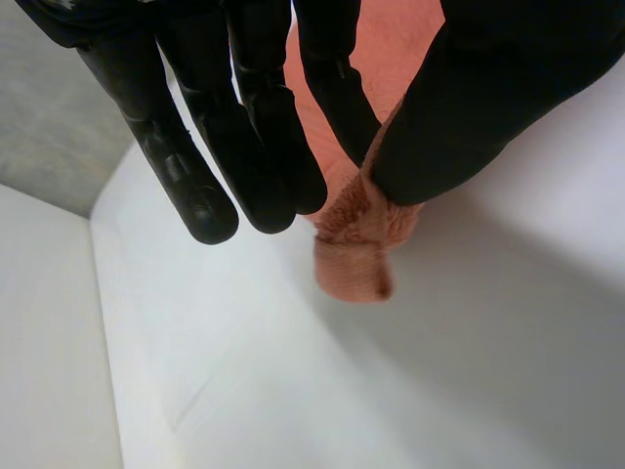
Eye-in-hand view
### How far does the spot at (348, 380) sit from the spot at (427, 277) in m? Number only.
0.067

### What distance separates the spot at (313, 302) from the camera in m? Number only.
0.234

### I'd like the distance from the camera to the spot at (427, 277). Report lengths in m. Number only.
0.192

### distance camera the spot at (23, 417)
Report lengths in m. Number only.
0.309

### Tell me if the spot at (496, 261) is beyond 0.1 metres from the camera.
Yes

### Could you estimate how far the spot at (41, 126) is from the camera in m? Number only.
0.602

